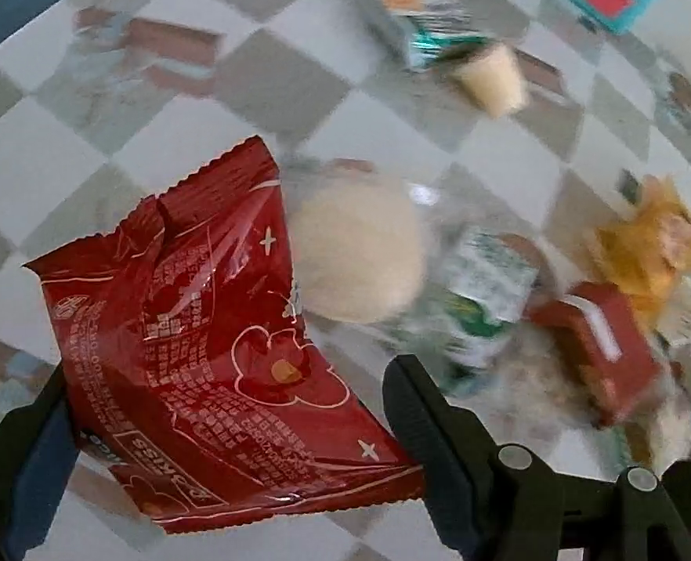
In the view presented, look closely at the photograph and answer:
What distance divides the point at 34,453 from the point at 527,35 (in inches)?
14.94

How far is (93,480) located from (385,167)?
199 mm

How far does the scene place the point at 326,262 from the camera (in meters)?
0.18

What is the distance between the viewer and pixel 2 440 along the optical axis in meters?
0.07

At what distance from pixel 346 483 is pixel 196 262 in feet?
0.17

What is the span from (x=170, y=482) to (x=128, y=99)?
0.20 meters

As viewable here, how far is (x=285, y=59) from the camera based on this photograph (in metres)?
0.25

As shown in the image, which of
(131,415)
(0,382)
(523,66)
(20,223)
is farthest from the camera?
(523,66)

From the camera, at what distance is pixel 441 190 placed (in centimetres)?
24.6

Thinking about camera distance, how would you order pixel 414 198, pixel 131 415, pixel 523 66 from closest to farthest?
pixel 131 415, pixel 414 198, pixel 523 66

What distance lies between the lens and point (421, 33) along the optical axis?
0.803ft

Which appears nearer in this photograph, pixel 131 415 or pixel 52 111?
pixel 131 415

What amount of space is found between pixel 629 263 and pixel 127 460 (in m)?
0.26

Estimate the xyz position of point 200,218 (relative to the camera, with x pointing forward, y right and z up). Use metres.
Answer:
(0.086, -0.027, 0.011)

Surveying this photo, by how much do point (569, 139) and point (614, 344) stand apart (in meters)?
0.14

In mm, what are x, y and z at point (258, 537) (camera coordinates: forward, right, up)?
(175, -30, -106)

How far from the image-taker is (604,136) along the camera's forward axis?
0.990 ft

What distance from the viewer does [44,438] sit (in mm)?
72

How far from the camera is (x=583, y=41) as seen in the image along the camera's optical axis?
1.106 ft

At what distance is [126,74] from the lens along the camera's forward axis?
0.712ft

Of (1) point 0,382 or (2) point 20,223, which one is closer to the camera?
(1) point 0,382

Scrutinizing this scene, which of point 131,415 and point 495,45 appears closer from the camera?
point 131,415

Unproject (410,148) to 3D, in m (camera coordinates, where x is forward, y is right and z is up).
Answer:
(0.249, 0.036, 0.069)
